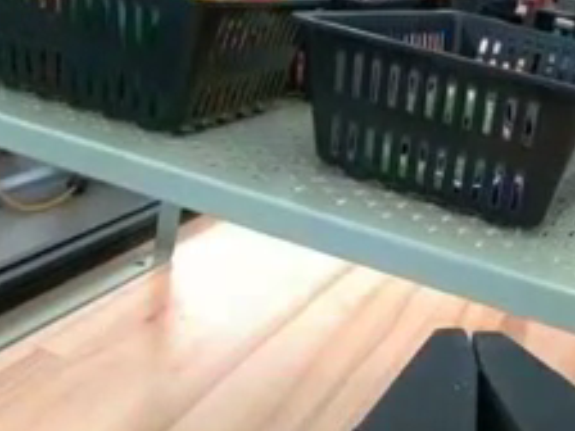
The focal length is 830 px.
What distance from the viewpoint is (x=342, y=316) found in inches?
21.15

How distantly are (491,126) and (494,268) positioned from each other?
49mm

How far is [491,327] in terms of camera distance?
549 millimetres

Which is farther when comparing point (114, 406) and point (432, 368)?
point (114, 406)

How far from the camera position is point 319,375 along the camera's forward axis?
46.6 cm

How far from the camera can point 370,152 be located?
0.964 ft

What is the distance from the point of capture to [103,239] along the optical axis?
0.557 metres

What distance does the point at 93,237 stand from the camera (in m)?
0.552

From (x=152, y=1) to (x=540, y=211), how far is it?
15.1 centimetres

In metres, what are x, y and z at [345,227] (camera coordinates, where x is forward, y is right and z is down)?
(0.260, 0.019, 0.004)

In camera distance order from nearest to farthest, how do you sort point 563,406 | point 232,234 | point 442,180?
point 563,406 < point 442,180 < point 232,234

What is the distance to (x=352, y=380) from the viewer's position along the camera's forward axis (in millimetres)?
464

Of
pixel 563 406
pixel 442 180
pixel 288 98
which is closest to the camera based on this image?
pixel 563 406

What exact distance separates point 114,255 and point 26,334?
0.113 m

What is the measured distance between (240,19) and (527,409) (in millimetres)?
258

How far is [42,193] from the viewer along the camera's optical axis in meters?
2.922

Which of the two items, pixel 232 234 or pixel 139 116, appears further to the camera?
pixel 232 234

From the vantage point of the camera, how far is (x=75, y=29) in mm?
314

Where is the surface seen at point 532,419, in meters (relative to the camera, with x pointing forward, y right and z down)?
(0.076, 0.023, 0.019)

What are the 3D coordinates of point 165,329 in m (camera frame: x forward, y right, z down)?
(0.491, -0.068, 0.066)

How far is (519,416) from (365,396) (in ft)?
1.257
